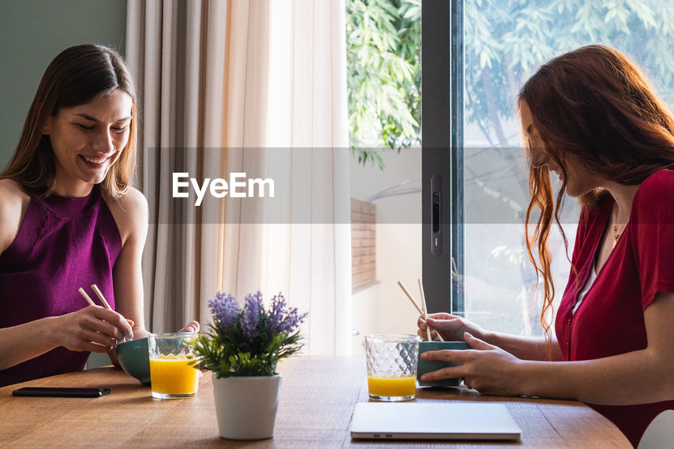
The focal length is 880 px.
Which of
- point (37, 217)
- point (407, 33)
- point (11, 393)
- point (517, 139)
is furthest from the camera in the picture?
point (407, 33)

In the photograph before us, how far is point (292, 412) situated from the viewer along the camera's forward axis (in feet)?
4.10

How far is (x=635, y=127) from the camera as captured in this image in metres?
1.54

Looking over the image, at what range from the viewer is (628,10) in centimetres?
275

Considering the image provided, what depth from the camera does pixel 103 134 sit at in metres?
1.82

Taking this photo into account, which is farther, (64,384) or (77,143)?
(77,143)

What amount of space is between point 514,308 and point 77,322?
5.75 ft

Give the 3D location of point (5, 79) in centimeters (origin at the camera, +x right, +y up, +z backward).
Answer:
(-116, 51, -303)

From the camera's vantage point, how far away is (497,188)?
9.47 ft

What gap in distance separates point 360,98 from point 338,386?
3.93 metres

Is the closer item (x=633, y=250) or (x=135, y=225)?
(x=633, y=250)

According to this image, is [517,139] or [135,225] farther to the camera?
[517,139]

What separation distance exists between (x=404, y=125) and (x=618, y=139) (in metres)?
3.89

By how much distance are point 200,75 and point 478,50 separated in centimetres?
92

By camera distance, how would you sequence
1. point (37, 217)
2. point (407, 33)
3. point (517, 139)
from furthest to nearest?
point (407, 33) → point (517, 139) → point (37, 217)

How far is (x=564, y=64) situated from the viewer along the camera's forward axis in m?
1.59

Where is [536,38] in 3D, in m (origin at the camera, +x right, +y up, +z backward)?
(0.64, 0.60, -2.83)

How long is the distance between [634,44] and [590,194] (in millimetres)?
1128

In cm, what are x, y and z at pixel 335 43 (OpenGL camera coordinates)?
(-1, 59, -287)

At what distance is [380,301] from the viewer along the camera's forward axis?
682 centimetres

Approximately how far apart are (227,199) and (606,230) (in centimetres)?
144

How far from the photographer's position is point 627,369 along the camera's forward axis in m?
1.34

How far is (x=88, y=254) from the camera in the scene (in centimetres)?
185
